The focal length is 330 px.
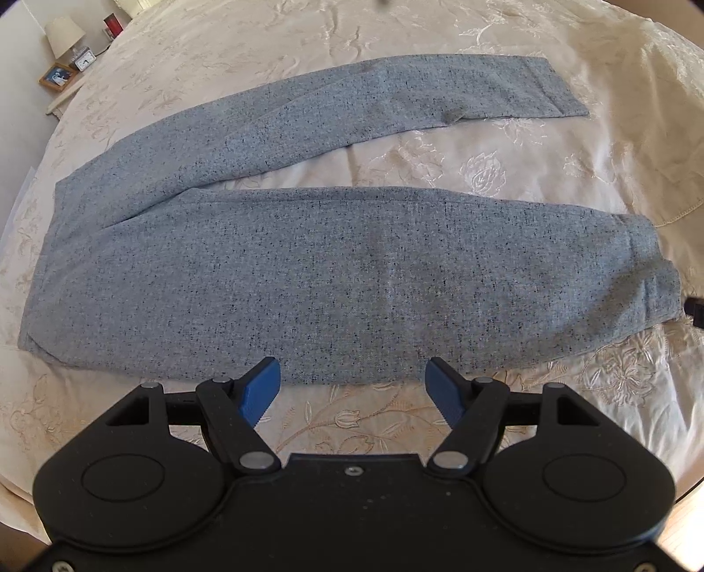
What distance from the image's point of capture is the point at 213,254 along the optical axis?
31.2cm

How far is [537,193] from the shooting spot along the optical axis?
0.304 m

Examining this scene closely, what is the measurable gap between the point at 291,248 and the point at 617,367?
13.02 inches

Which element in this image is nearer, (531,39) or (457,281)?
(457,281)

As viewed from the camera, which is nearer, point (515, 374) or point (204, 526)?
point (204, 526)

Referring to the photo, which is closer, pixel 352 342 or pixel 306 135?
pixel 352 342

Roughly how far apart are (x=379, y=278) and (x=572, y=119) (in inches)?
14.21

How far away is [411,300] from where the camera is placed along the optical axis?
0.888 ft

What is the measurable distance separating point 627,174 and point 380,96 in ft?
1.134

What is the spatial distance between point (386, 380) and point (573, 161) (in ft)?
1.093

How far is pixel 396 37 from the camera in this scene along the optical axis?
426 millimetres

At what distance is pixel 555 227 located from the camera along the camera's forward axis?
0.279 meters

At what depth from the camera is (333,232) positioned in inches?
11.84

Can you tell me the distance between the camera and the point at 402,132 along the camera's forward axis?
348 mm

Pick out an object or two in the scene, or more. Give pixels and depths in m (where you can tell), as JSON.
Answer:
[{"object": "lamp", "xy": [64, 37]}, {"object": "clock", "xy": [85, 60]}, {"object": "embroidered cream bedspread", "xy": [484, 172], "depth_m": 0.320}]

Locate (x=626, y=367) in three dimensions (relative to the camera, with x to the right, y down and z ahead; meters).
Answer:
(0.255, 0.074, 0.225)

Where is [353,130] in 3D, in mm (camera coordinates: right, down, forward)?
(-3, -181, 347)

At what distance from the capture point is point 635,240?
26.4 centimetres
